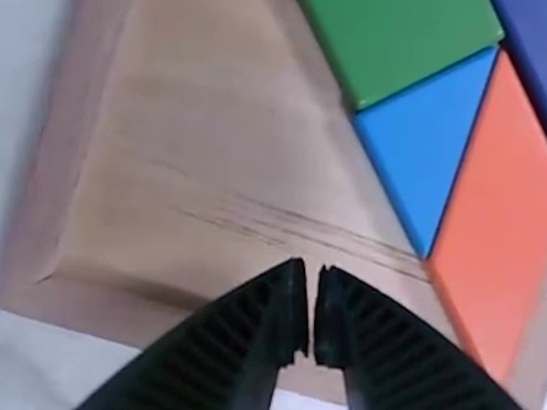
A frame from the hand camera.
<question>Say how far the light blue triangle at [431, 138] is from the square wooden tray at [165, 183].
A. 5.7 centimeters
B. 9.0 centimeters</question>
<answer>A.</answer>
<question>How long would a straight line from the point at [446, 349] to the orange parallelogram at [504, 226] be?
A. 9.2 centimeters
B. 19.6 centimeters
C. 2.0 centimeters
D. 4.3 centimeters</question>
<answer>D.</answer>
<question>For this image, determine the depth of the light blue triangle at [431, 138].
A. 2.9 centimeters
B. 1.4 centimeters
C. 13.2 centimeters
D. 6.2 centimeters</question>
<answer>C.</answer>
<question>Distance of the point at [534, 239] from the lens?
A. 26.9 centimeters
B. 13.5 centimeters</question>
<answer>B.</answer>
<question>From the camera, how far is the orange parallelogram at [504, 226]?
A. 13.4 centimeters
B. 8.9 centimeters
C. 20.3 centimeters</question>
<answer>A.</answer>
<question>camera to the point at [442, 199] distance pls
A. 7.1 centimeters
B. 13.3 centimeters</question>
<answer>B.</answer>
